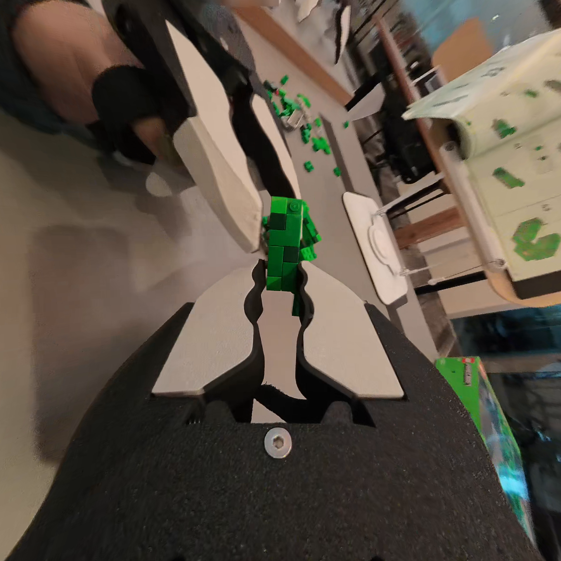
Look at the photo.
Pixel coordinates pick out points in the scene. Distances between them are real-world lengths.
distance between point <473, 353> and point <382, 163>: 291 centimeters
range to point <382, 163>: 236 centimeters
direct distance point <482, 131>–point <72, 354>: 48 centimeters
